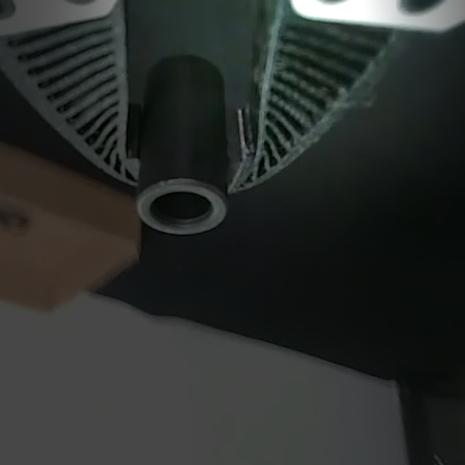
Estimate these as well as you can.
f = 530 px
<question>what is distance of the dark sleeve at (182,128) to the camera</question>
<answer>From the look of it, the dark sleeve at (182,128) is 0.113 m from the camera.</answer>
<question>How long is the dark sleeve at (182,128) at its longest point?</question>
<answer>Physically, the dark sleeve at (182,128) is about 0.041 m in length.</answer>
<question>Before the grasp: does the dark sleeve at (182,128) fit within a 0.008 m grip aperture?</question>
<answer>No.</answer>
